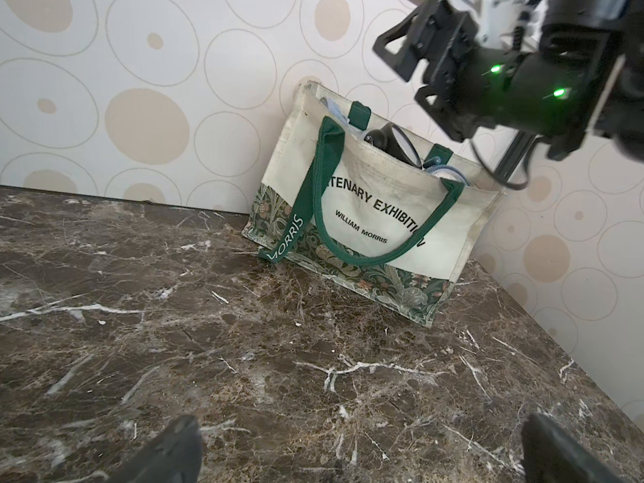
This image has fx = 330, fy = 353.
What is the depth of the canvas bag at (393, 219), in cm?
46.6
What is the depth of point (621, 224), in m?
0.65
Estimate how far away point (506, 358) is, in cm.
55.3
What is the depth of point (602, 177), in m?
0.68
